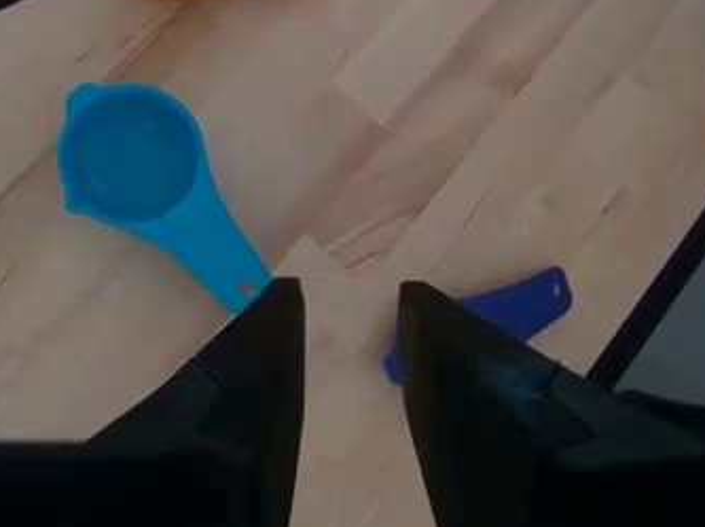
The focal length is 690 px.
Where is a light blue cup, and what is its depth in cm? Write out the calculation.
Location: (132, 157)
Endpoints: (138, 237), (202, 135)
Span in the image = sqrt((202 - 138)^2 + (237 - 135)^2) = 120 px
Real span ≈ 6.2 cm
Depth = focal length * real span / span in the image = 690 * 6.2 / 120 = 35.6 cm
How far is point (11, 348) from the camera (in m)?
0.37
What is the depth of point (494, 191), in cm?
42.9
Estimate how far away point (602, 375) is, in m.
0.44
